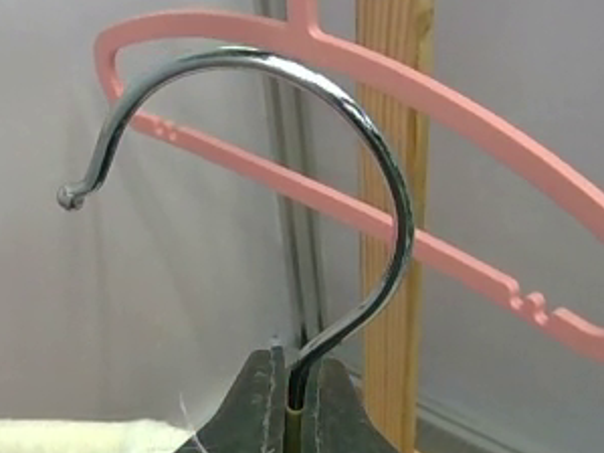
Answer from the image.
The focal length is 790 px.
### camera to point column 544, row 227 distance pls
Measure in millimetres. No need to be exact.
664 mm

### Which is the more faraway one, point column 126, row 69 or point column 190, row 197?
point column 190, row 197

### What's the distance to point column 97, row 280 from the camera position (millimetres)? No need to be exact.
663 mm

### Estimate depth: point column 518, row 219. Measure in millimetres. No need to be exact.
680 mm

